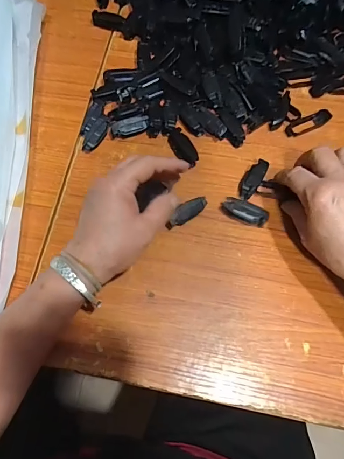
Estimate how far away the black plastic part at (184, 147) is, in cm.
41.7
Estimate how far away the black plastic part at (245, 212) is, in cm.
38.1
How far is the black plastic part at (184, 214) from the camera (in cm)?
38.2
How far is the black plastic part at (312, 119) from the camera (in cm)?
42.9
